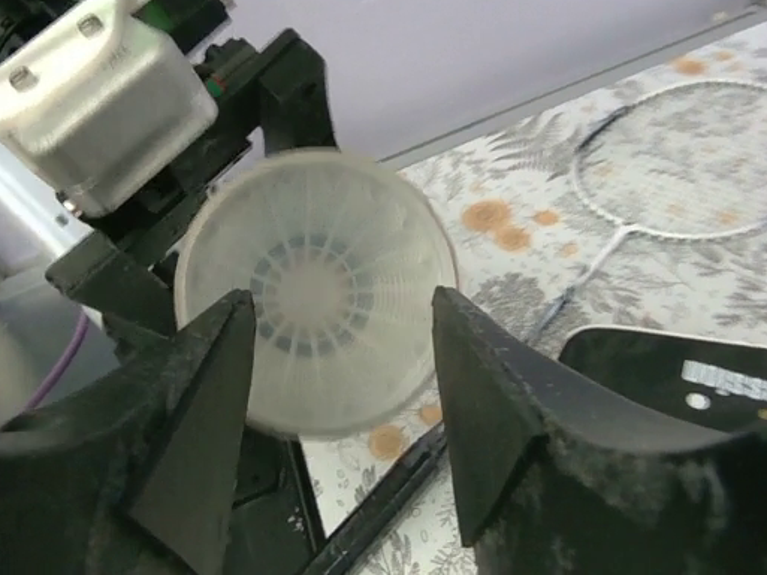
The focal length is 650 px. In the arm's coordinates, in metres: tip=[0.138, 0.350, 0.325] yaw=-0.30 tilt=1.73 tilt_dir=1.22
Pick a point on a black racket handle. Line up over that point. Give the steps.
Black racket handle: pixel (364, 529)
Where the gripper would land: (357, 336)
Offset right in the image ~ -0.075 m
Offset up in the image ~ 0.085 m (measured in the arm's xy plane; from this camera angle, the point appears below the landing spot)
Image right, in the arm's axes = (cos(yaw), sin(yaw)) = (cos(-0.30), sin(-0.30)) = (0.955, -0.296)
Image up, in the arm's axes = (-sin(yaw), cos(yaw)) = (0.296, 0.955)
Move = offset right * image right + offset up * image up = -0.075 * (0.955, -0.296) + 0.085 * (0.296, 0.955) = (-0.046, 0.103) m
Target = tip + move = (0.138, 0.350) + (-0.046, 0.103) = (0.092, 0.453) m
Distance to move = sqrt((-0.046)**2 + 0.103**2) = 0.113 m
Lined up already (within 0.02 m)? 0.113 >= 0.02, so no
